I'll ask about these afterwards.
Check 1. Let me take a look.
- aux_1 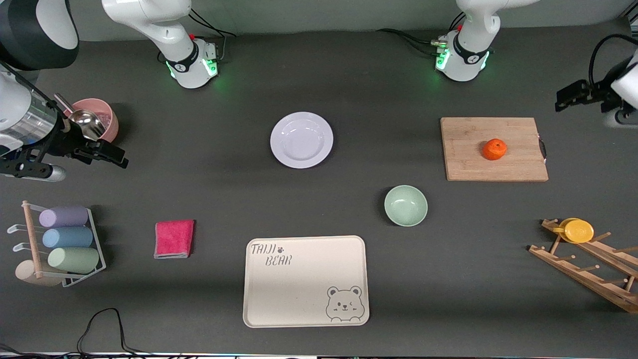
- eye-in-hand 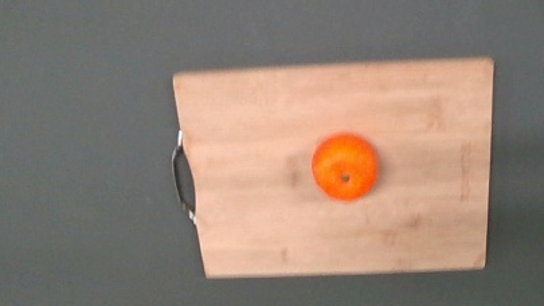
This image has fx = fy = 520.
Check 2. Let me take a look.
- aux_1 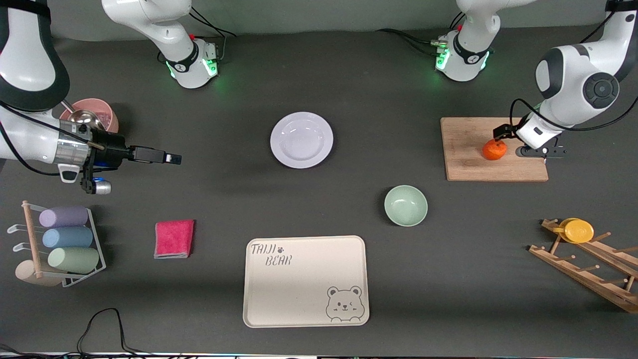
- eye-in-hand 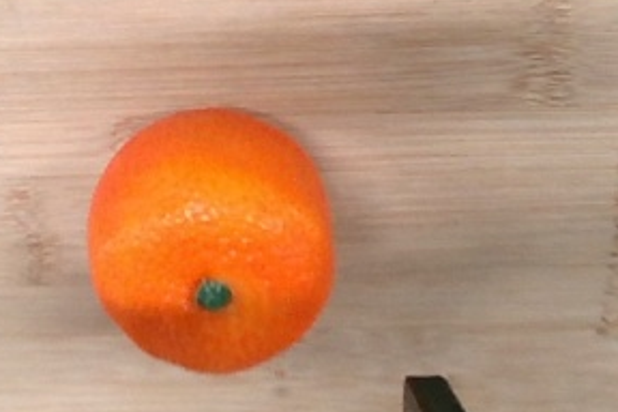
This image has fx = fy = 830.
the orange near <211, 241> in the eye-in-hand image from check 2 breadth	6.4 cm
